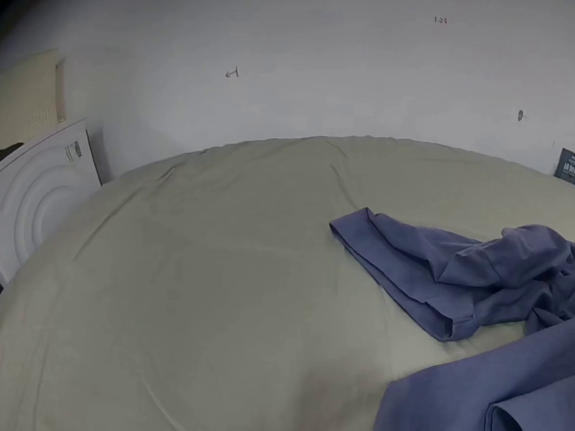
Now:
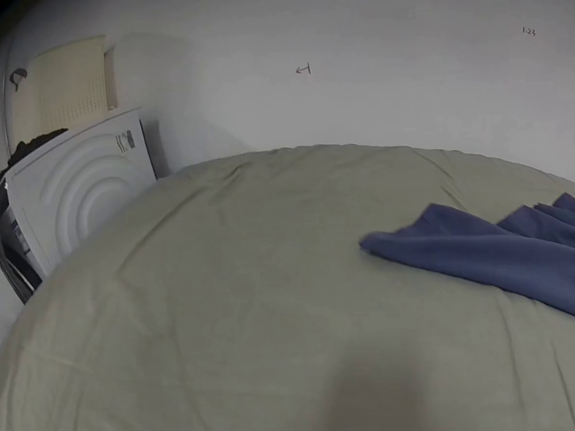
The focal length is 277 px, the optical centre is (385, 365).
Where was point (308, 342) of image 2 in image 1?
[197, 274]
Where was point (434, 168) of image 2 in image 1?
[335, 152]
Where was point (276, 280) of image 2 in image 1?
[185, 244]
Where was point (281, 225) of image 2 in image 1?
[195, 209]
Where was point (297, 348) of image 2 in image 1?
[190, 278]
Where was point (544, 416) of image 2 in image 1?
[352, 296]
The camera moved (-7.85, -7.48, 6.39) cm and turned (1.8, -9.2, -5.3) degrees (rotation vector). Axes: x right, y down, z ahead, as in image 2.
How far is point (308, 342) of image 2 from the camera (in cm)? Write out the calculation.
Same point in image 1: (197, 274)
Lens distortion: too large to triangulate
Estimated depth: about 16.6 cm
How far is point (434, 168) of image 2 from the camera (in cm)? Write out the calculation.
Same point in image 1: (335, 152)
Lens distortion: too large to triangulate
Estimated depth: about 42.5 cm
